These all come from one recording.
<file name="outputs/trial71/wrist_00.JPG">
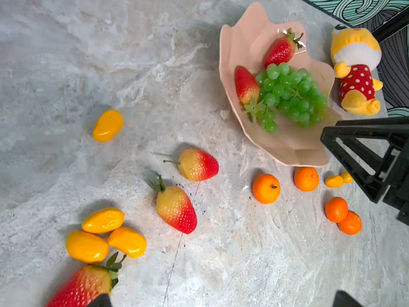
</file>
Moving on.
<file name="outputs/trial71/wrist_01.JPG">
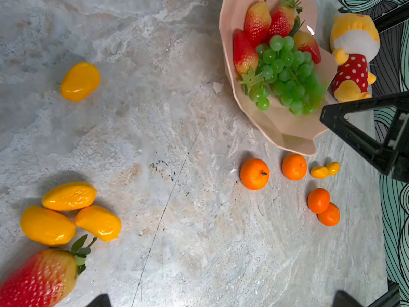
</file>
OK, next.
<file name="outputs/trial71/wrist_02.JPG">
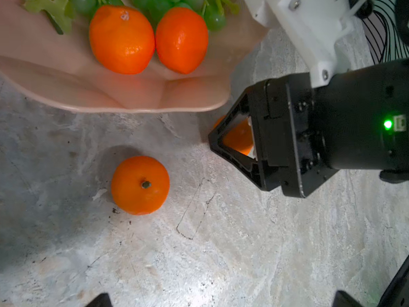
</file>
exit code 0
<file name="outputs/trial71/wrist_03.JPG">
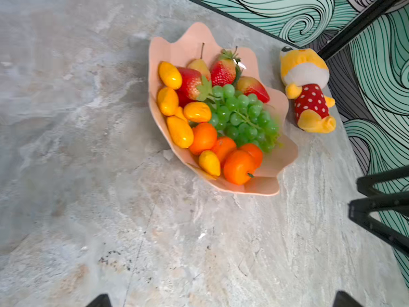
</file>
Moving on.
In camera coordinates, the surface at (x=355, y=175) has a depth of 573 mm.
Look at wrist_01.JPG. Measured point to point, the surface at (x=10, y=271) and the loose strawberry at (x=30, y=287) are 34 mm apart.
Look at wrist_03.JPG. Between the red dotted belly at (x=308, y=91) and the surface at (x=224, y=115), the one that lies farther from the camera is the red dotted belly at (x=308, y=91).
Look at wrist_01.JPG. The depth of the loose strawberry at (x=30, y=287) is 171 mm.
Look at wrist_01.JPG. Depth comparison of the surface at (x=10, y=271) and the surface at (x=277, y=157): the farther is the surface at (x=277, y=157).
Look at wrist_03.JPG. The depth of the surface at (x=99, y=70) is 320 mm.
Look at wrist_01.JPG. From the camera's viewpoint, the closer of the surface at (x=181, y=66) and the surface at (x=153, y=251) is the surface at (x=153, y=251).
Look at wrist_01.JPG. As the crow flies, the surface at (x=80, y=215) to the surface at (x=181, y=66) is 197 mm.
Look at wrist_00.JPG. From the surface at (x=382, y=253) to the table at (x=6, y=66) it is 680 mm.
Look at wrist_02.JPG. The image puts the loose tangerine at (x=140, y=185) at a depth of 166 mm.
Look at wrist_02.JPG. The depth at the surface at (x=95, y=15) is 158 mm.
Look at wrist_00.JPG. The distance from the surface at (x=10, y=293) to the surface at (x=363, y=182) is 329 mm.
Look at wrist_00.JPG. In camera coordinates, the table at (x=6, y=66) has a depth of 257 mm.
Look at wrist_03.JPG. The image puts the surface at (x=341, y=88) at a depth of 724 mm.
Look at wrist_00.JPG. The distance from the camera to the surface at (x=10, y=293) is 208 mm.
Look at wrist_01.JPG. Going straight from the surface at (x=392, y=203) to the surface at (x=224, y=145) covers 633 mm.
